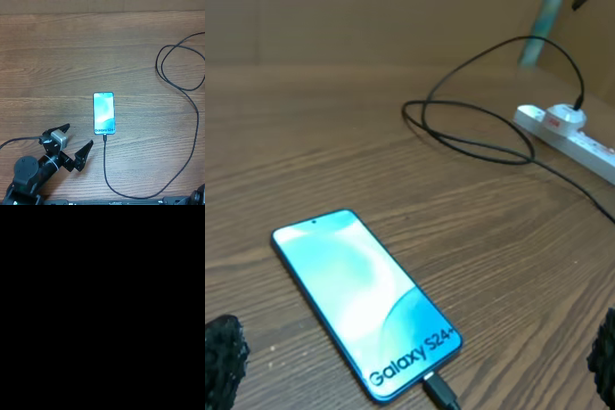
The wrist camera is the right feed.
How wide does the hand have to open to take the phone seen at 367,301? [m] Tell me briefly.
Side to side, the width of the phone seen at 367,301 is about 0.074m.
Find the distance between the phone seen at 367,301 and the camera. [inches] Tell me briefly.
In this image, the depth of the phone seen at 367,301 is roughly 10.4in.
